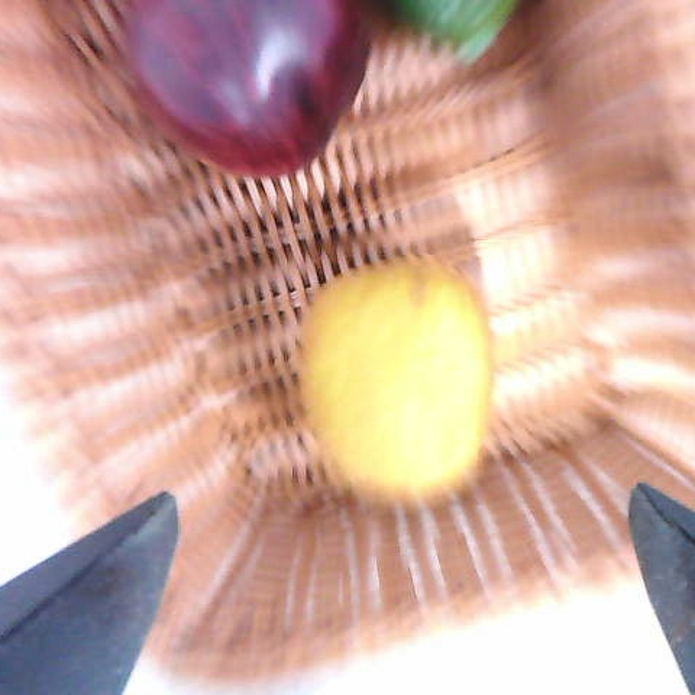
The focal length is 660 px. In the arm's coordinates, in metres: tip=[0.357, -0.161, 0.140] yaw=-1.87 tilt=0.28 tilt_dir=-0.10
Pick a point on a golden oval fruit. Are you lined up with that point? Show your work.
Golden oval fruit: pixel (396, 378)
Going straight down, the gripper lands at: (422, 437)
Offset right in the image ≈ -0.007 m
Offset up in the image ≈ 0.017 m
Image right, in the arm's axes = (cos(yaw), sin(yaw)) = (cos(-1.87), sin(-1.87)) = (-0.295, -0.956)
Image up, in the arm's axes = (-sin(yaw), cos(yaw)) = (0.956, -0.295)
Move = offset right × image right + offset up × image up = -0.007 × (-0.295, -0.956) + 0.017 × (0.956, -0.295) = (0.018, 0.002) m
New position = tip + move = (0.357, -0.161) + (0.018, 0.002) = (0.375, -0.159) m
Distance to move = √(0.018² + 0.002²) = 0.018 m
Lined up (within 0.02 m)? 0.018 < 0.02, so yes
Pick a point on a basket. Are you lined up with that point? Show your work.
Basket: pixel (613, 291)
Going straight down, the gripper lands at: (422, 437)
Offset right in the image ≈ 0.057 m
Offset up in the image ≈ 0.040 m
Image right, in the arm's axes = (cos(yaw), sin(yaw)) = (cos(-1.87), sin(-1.87)) = (-0.295, -0.956)
Image up, in the arm's axes = (-sin(yaw), cos(yaw)) = (0.956, -0.295)
Move = offset right × image right + offset up × image up = 0.057 × (-0.295, -0.956) + 0.040 × (0.956, -0.295) = (0.021, -0.066) m
New position = tip + move = (0.357, -0.161) + (0.021, -0.066) = (0.378, -0.227) m
Distance to move = √(0.021² + (-0.066)²) = 0.069 m
Lined up (within 0.02 m)? 0.069 ≥ 0.02, so no
